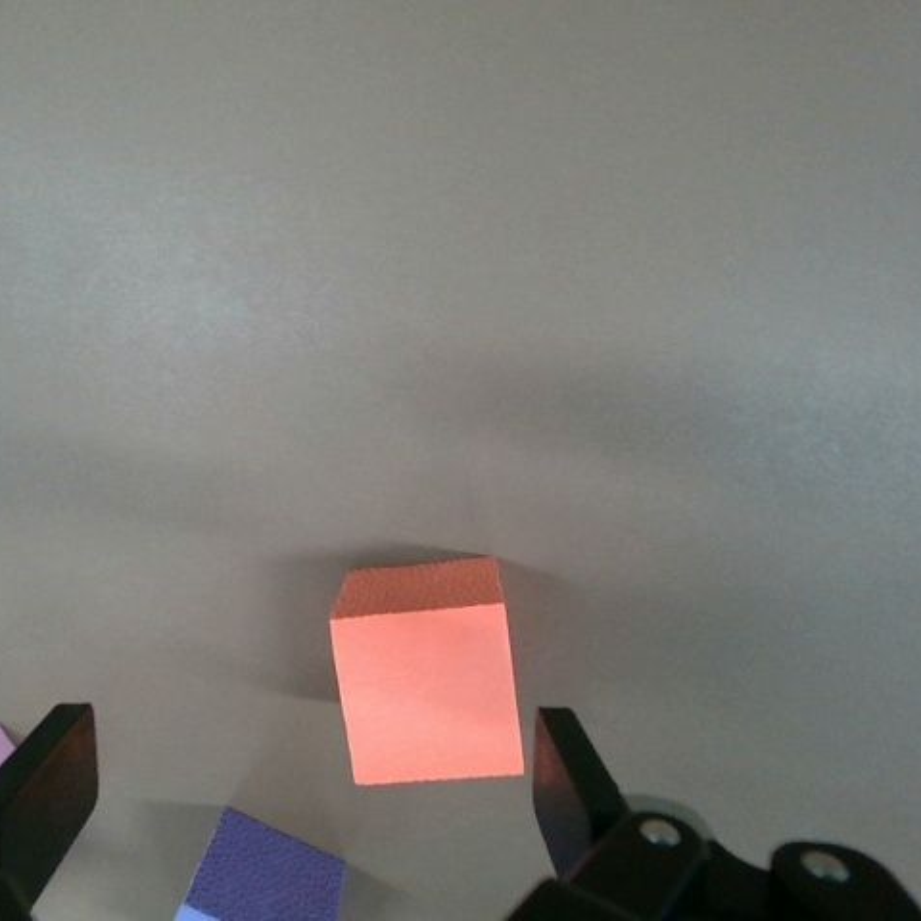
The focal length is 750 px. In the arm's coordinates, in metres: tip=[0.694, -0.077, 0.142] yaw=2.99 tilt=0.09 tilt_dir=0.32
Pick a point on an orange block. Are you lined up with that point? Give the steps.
Orange block: at (417, 632)
Where the gripper would land: (351, 618)
Gap right in the picture ≈ 0.022 m
Gap up in the picture ≈ -0.005 m
Picture right, in the arm's axes = (cos(yaw), sin(yaw)) = (cos(2.99), sin(2.99)) = (-0.989, 0.151)
Picture up, in the arm's axes = (-sin(yaw), cos(yaw)) = (-0.151, -0.989)
Move = gap right × picture right + gap up × picture up = 0.022 × (-0.989, 0.151) + (-0.005) × (-0.151, -0.989) = (-0.021, 0.008) m
New position = tip + move = (0.694, -0.077) + (-0.021, 0.008) = (0.673, -0.069) m
Length of the move = √((-0.021)² + 0.008²) = 0.022 m
Lined up (within 0.02 m)? 0.022 ≥ 0.02, so no
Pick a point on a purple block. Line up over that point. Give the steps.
Purple block: at (259, 873)
Where the gripper would land: (351, 618)
Gap right in the picture ≈ -0.044 m
Gap up in the picture ≈ -0.123 m
Picture right, in the arm's axes = (cos(yaw), sin(yaw)) = (cos(2.99), sin(2.99)) = (-0.989, 0.151)
Picture up, in the arm's axes = (-sin(yaw), cos(yaw)) = (-0.151, -0.989)
Move = gap right × picture right + gap up × picture up = -0.044 × (-0.989, 0.151) + (-0.123) × (-0.151, -0.989) = (0.062, 0.115) m
New position = tip + move = (0.694, -0.077) + (0.062, 0.115) = (0.756, 0.038) m
Length of the move = √(0.062² + 0.115²) = 0.131 m
Lined up already (within 0.02 m)? 0.131 ≥ 0.02, so no
